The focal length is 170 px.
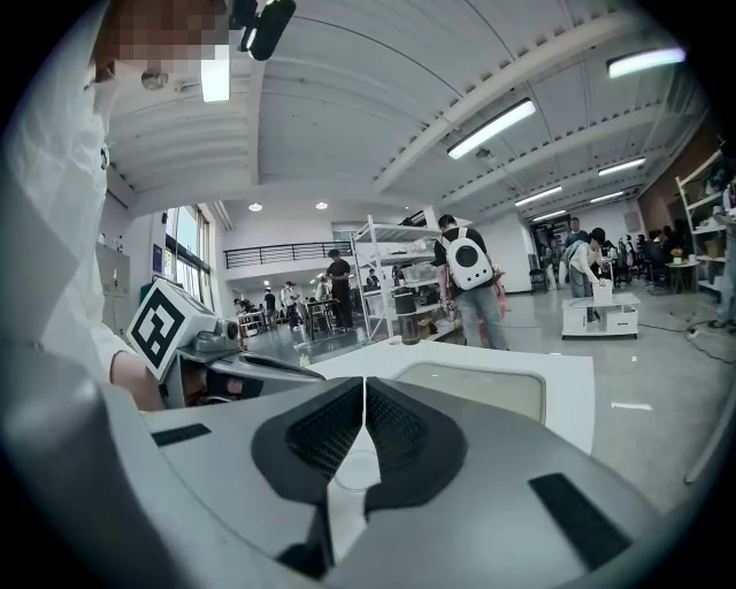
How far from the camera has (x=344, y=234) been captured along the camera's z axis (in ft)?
25.16

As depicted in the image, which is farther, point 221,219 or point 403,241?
point 221,219

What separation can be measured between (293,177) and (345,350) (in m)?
2.76

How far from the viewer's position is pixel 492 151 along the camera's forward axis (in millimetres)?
2069

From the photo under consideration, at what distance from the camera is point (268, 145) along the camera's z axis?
5.155 feet

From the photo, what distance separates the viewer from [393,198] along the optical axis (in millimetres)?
3144

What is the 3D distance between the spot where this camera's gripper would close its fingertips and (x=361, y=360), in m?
0.61

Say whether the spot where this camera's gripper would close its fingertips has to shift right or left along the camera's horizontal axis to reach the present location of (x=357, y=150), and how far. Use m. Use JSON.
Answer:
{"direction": "left", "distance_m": 0.130}

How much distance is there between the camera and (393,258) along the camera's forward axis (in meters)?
2.39

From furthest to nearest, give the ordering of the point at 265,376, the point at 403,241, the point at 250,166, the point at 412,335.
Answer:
1. the point at 403,241
2. the point at 250,166
3. the point at 412,335
4. the point at 265,376

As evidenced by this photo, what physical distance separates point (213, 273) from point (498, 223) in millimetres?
10383

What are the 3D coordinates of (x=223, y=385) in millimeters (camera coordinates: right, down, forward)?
(-123, 81, 113)

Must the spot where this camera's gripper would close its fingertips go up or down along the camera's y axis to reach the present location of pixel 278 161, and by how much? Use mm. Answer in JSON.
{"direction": "up", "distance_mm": 1830}

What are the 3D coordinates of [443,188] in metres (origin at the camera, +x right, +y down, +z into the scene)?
(1.680, -2.285, 3.312)

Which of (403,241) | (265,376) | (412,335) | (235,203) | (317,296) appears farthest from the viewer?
(235,203)

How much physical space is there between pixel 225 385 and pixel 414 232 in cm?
302.1

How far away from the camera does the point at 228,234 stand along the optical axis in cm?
634.8

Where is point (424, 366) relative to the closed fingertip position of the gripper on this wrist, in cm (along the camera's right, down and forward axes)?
(18.7, 17.9, 39.4)

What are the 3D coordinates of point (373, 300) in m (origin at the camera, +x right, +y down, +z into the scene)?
(0.097, 0.141, 2.697)

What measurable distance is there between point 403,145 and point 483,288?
86.72 inches

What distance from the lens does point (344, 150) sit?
1.98 meters

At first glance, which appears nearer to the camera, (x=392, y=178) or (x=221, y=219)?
(x=392, y=178)

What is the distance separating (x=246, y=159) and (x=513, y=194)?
607.8 cm

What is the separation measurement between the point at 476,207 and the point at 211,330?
20.163 ft

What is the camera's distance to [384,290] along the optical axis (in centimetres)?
223.1

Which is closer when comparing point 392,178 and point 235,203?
point 392,178

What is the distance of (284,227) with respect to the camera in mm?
7084
